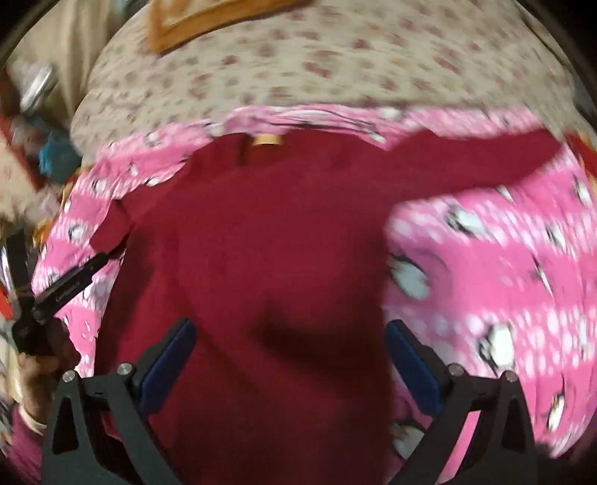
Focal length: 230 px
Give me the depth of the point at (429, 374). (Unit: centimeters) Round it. 6
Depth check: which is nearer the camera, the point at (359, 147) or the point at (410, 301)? point at (410, 301)
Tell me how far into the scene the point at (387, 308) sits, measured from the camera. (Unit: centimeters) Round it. 16
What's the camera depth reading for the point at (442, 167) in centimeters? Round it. 22
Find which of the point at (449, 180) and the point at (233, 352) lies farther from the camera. point at (449, 180)
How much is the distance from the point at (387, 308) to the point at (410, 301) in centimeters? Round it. 2
